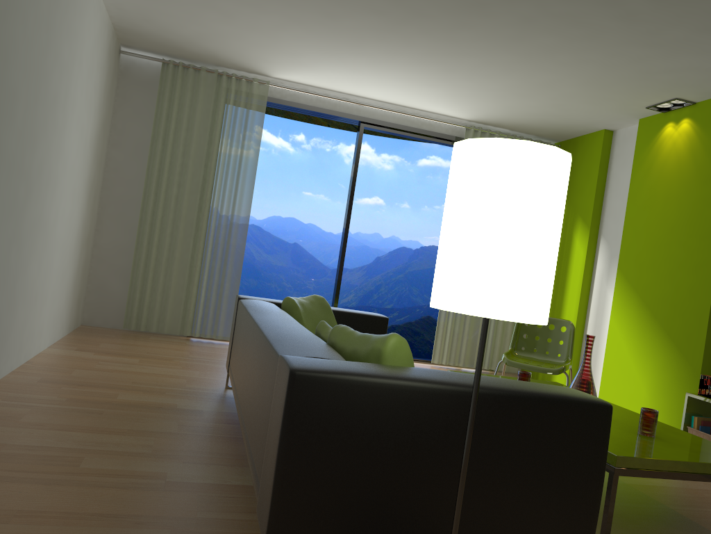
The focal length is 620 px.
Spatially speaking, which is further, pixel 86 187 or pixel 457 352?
pixel 457 352

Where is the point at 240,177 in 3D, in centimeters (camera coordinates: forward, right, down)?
(599, -112, -87)

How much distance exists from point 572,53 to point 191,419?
138 inches

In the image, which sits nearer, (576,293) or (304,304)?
(304,304)

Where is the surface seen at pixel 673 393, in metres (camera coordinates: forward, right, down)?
(4.77, 2.46, 0.98)

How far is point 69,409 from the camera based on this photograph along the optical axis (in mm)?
3087

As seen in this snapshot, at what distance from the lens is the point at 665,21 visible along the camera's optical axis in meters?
3.68

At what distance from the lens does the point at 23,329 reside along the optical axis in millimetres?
3801

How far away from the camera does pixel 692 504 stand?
10.0 ft

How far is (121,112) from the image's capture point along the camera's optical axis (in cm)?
584

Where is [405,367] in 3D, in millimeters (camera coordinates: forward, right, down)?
(1905, 154, 310)

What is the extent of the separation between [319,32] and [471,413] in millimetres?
3866

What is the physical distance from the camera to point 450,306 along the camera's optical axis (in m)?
1.39

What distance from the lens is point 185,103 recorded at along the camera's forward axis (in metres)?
5.85

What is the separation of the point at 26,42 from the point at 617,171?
16.7 feet

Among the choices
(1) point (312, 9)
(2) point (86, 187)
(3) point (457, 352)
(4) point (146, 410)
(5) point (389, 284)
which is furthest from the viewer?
(5) point (389, 284)

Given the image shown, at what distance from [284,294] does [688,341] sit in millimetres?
8769

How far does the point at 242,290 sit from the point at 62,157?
8.21 m

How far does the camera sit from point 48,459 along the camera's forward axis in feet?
7.89

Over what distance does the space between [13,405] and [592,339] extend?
9.66 ft

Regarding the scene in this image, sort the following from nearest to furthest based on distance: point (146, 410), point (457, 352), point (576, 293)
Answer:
point (146, 410) < point (576, 293) < point (457, 352)

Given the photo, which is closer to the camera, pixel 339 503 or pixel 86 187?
pixel 339 503

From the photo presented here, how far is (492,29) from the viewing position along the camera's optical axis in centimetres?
415
